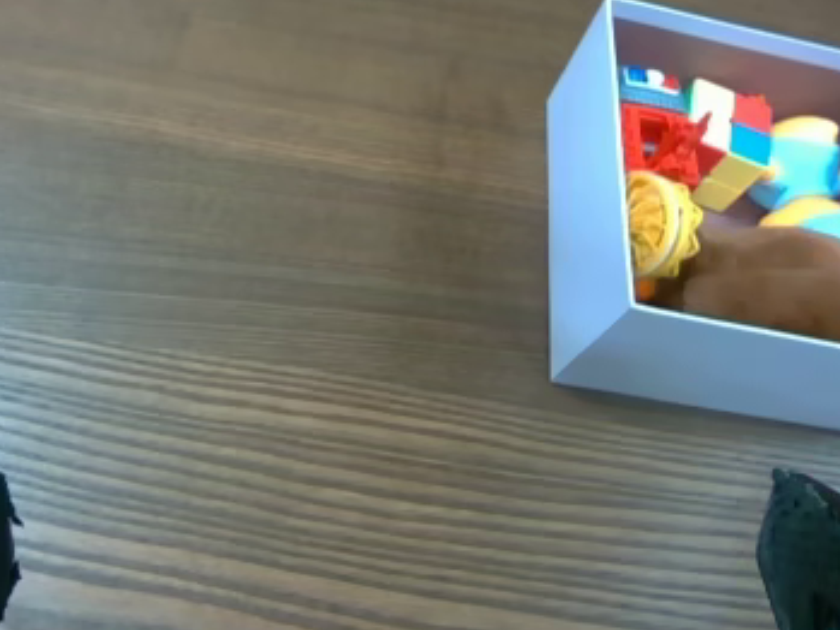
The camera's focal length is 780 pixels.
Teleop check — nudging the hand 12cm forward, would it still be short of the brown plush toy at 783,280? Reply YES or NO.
YES
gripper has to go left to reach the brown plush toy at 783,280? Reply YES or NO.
NO
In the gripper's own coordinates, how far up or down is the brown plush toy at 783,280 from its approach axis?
down: 10.6cm
